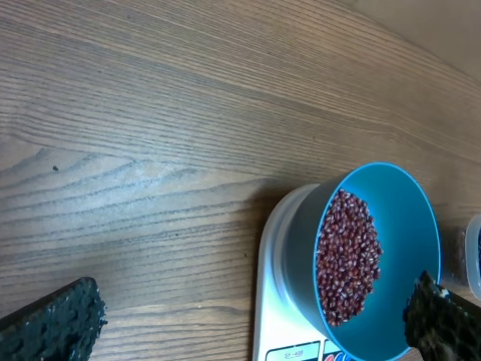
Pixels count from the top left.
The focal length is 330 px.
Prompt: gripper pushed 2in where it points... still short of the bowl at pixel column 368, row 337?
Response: Yes.

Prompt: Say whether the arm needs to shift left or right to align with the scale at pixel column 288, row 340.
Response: Right.

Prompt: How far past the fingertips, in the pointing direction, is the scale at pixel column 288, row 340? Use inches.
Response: Approx. 5.6in.

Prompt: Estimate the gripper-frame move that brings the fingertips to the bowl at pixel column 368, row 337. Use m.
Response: Right 0.099m / down 0.188m / forward 0.134m.

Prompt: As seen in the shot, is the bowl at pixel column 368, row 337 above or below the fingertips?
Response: Below.

